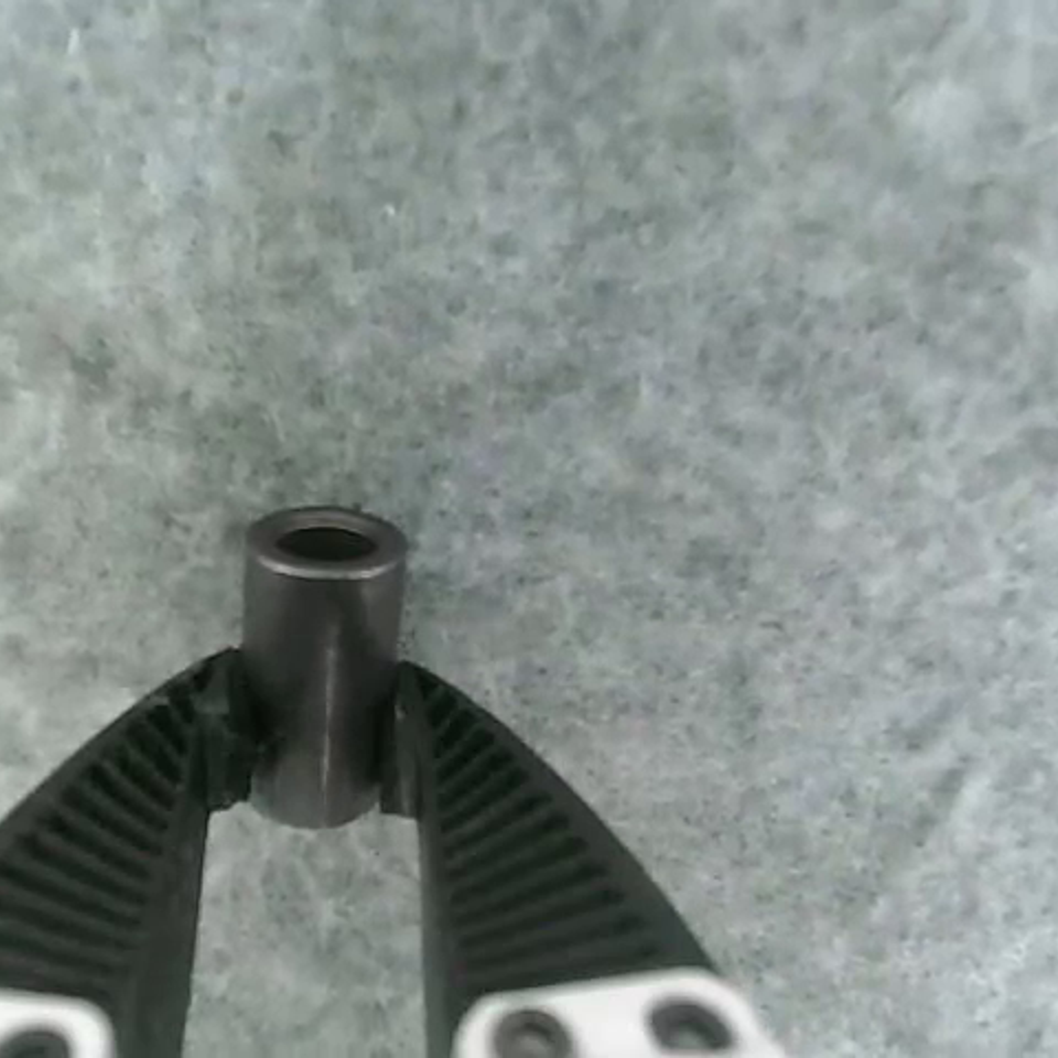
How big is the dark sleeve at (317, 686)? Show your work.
Actual size ≈ 4.1 cm
Opposite edges: (309, 828), (329, 504)
Size in the image = √((329 − 309)² + (828 − 504)²) = 325 px
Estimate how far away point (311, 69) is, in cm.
12.1
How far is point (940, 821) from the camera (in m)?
0.141
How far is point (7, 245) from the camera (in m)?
0.126
